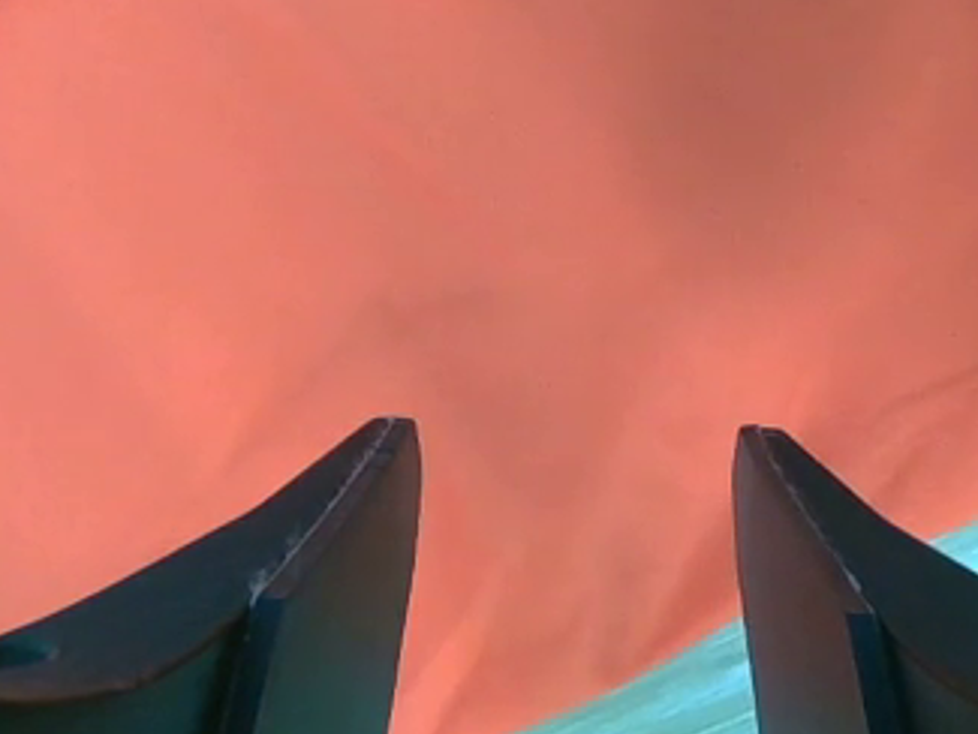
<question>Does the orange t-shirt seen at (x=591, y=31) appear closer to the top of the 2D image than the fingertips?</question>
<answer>yes</answer>
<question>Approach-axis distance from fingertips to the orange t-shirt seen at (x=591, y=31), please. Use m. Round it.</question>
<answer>about 0.10 meters</answer>
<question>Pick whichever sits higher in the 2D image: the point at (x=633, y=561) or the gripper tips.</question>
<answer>the gripper tips</answer>
